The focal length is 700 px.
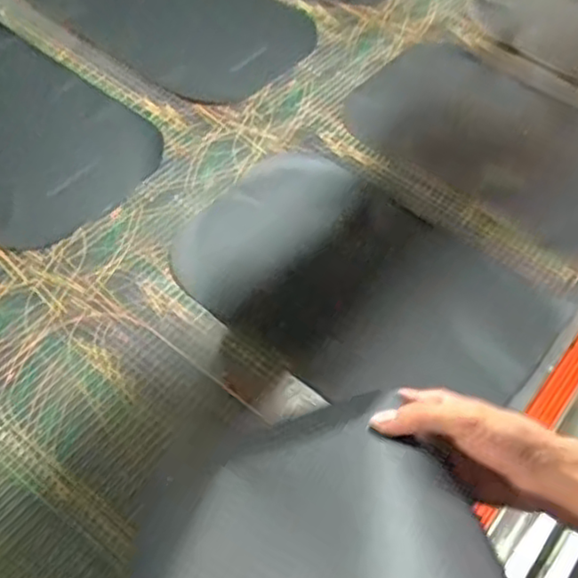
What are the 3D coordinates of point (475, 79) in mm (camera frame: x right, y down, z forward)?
(313, -351, 1228)

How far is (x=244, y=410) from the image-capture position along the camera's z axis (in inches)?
31.24

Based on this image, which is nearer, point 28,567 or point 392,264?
point 28,567

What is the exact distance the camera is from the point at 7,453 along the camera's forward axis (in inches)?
28.54

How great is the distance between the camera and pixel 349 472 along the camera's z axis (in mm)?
450

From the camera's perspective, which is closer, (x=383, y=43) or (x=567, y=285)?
(x=567, y=285)

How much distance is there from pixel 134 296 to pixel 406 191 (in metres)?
0.432

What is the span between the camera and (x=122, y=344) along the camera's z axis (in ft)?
2.714

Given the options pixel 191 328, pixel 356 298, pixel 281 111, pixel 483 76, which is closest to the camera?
pixel 191 328

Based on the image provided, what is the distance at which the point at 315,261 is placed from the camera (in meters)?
0.966

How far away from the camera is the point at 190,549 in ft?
1.300

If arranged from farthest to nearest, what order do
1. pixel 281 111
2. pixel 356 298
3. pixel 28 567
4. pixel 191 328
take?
1. pixel 281 111
2. pixel 356 298
3. pixel 191 328
4. pixel 28 567

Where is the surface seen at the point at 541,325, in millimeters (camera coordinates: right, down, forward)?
(338, 51, 953)

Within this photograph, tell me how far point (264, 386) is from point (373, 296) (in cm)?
22.8

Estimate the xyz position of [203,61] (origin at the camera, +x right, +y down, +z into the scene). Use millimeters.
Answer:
(-143, -371, 1168)

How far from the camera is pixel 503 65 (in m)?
1.252

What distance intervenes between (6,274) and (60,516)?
0.331 meters

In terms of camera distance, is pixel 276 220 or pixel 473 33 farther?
pixel 473 33

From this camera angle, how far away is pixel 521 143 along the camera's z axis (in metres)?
1.196

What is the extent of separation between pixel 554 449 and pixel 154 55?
0.940 metres

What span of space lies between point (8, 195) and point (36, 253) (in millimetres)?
120

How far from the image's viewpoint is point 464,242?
101.7 centimetres

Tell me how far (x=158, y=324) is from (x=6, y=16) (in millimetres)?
658
